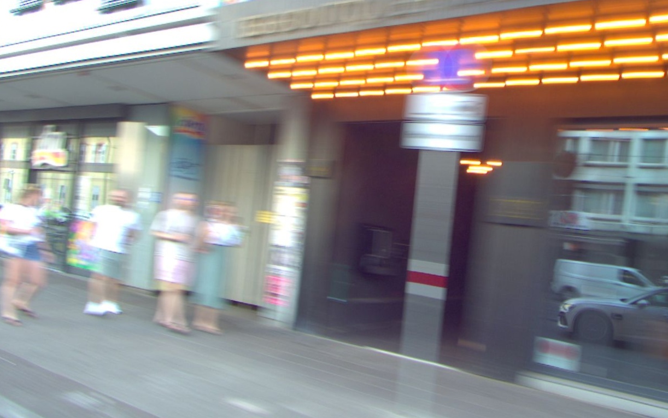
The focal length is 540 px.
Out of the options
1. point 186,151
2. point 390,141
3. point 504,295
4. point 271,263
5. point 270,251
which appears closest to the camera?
point 504,295

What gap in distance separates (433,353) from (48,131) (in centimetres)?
1031

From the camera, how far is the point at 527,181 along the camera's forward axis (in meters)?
6.00

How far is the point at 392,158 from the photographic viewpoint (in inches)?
367

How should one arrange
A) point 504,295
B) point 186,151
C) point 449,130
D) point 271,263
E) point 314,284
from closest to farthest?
point 449,130 < point 504,295 < point 314,284 < point 271,263 < point 186,151

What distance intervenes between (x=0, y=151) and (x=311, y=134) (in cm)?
1030

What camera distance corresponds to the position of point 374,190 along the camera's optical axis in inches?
353

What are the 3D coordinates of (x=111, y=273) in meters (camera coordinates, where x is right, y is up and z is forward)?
(-3.29, -0.96, 8.59)

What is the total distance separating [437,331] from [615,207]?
447 centimetres

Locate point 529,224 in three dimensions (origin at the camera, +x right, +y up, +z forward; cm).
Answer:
(224, -16, 596)

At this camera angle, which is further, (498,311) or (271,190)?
(271,190)

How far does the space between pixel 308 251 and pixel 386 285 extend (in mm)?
1992

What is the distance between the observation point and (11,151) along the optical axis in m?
15.2

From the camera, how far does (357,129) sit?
8239 mm

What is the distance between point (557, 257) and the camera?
19.2 feet

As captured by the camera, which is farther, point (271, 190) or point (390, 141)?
point (271, 190)

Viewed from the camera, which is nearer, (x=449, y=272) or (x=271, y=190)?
(x=271, y=190)

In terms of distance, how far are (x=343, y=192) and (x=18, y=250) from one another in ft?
13.8

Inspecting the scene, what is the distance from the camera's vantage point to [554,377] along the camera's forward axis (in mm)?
5699

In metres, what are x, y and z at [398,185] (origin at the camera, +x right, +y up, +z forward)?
(1.15, 0.39, 9.50)

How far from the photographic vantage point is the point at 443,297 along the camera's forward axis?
11053 mm

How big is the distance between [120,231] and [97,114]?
4160 millimetres

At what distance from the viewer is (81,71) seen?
30.8ft
